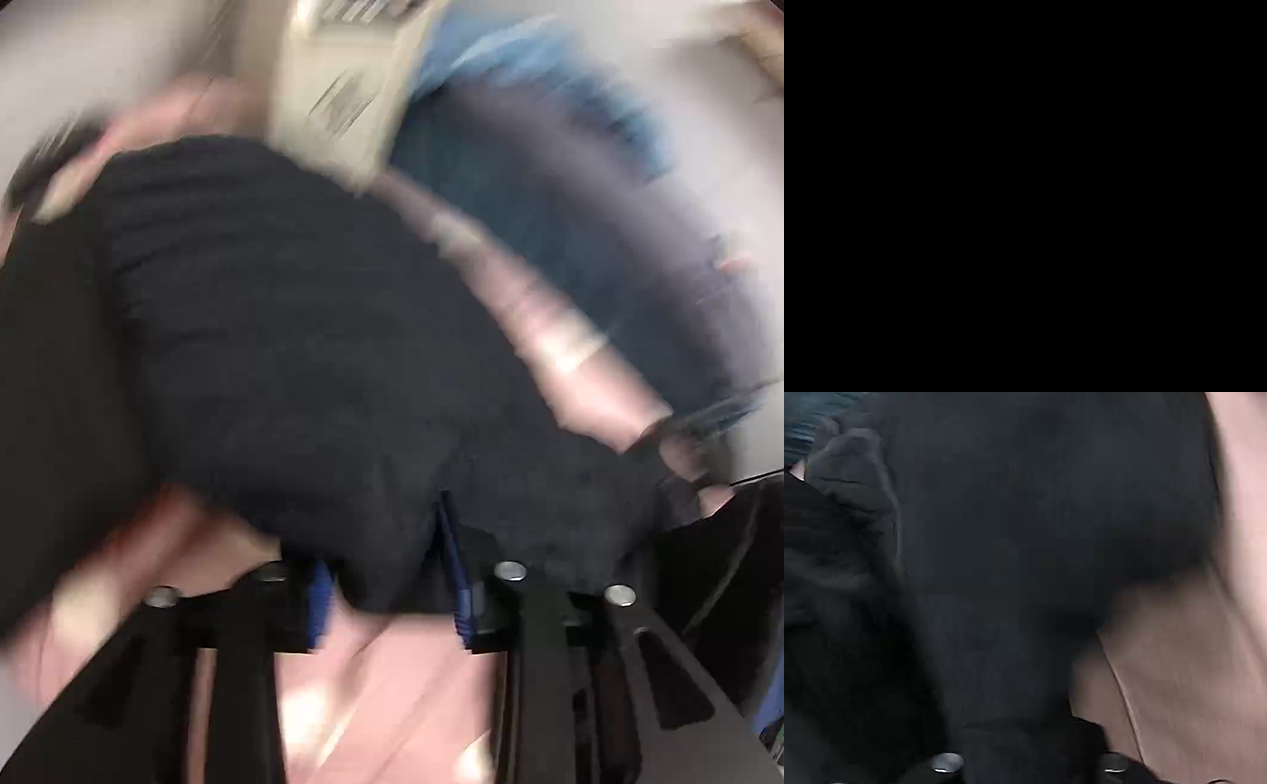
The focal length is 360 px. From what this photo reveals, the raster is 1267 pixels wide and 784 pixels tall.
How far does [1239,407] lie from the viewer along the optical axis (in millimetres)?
193

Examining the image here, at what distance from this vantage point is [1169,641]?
21.0 centimetres

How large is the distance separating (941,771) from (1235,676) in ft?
0.597

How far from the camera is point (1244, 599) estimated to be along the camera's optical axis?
18.8 centimetres

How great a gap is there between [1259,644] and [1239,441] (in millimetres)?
130

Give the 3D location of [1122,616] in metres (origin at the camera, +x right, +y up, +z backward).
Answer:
(0.062, -0.018, -0.227)

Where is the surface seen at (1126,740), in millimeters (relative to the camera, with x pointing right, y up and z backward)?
(66, -99, -216)

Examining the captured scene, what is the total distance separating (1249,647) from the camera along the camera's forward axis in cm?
18.3

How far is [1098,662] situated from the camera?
23.1cm

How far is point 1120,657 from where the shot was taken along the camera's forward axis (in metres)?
0.225

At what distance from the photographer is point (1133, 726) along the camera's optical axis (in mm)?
216

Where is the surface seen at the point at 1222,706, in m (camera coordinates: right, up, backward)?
(0.118, -0.070, -0.187)

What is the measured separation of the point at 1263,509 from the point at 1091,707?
0.555 feet

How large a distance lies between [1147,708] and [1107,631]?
5.6cm

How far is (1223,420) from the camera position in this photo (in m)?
0.199

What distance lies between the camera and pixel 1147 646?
8.54 inches
